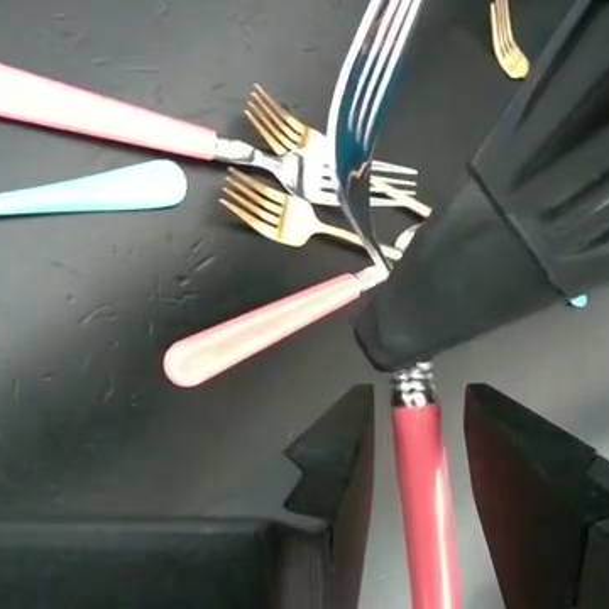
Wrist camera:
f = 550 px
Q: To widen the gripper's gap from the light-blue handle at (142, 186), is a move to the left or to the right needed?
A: right
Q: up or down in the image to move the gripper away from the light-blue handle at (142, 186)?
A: down
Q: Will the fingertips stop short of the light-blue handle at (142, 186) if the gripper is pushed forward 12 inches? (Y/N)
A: N
